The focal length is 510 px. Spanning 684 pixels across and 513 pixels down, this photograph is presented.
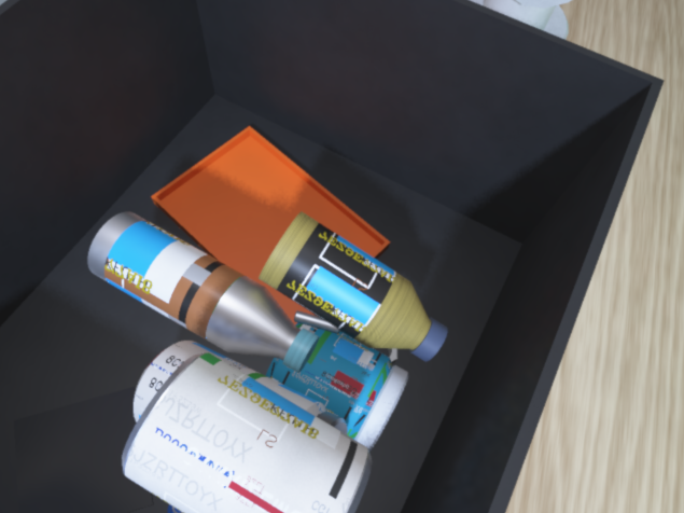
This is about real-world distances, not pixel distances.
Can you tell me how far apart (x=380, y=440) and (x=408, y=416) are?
0.108 ft

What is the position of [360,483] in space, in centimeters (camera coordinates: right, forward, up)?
(0.9, 23.6, -10.8)

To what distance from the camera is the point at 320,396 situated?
0.371m

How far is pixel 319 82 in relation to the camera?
499 mm

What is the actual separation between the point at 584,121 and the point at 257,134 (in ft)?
1.067

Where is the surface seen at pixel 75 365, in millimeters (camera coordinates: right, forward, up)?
(-236, 440, -97)

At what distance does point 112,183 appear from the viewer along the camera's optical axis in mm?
504

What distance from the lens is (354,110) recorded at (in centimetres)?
50.5

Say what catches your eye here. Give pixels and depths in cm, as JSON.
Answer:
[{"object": "can", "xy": [249, 466], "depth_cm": 22.8}, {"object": "tray", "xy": [255, 207], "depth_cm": 52.8}, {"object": "jar", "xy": [347, 383], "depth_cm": 37.1}, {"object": "bottle", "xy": [350, 290], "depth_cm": 34.0}]

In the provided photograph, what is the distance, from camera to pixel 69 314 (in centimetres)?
46.2

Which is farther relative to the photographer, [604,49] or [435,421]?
[604,49]

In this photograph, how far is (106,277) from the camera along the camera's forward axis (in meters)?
0.368

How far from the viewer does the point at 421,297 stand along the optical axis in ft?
1.630

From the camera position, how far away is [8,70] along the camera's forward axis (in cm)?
35.1

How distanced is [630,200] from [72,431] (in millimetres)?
609

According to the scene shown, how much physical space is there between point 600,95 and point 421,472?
0.316 meters
